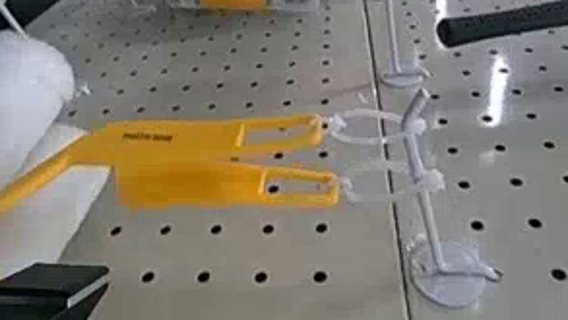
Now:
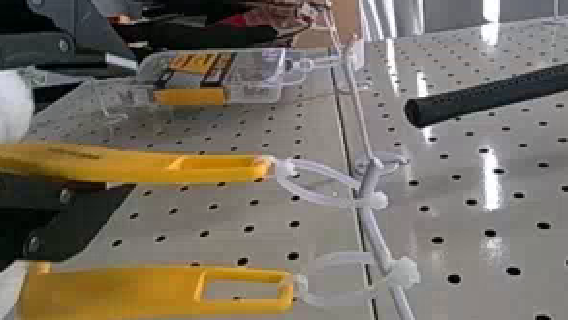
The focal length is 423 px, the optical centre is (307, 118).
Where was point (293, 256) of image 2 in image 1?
[323, 155]
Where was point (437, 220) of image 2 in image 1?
[453, 132]
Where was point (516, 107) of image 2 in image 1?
[543, 30]
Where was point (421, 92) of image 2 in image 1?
[450, 4]
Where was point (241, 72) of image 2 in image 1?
out of view
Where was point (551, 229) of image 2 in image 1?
[555, 149]
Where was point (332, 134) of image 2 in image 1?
[359, 42]
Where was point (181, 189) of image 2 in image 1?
[216, 87]
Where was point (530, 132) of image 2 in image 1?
[551, 56]
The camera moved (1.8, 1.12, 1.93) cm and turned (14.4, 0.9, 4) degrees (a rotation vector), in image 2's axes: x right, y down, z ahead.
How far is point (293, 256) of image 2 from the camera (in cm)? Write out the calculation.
Same point in image 1: (323, 155)
Lens distortion: small
Corrected for the turn = (323, 155) rotated by (-14.4, -0.9, -4) degrees = (324, 266)
Parallax in x = 324 - 293 = 31 px
Pixels from centre = 324 - 307 = 17 px
Depth = (focal length * move right - pixels from centre * move ahead) / parallax = (423 * 1.8 - 17 * 1.93) / 31 = (761.4 - 32.81) / 31 = 728.59 / 31 = 23.5 cm
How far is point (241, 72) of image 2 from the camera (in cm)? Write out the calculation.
Same point in image 1: out of view, so can't triangulate
Depth ≈ 26.4 cm
